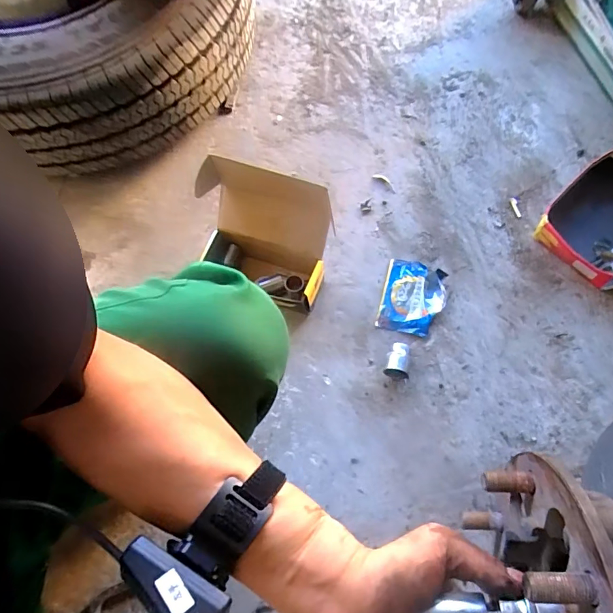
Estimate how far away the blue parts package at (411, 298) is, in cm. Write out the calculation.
Endpoints: (419, 262), (402, 333)
Actual size ≈ 11.8 cm
Apparent size = √((419 - 402)² + (333 - 262)²) = 73 px
Focal length ≈ 430 px
Depth = focal length · actual size / apparent size = 430 · 11.8 / 73 = 69.5 cm
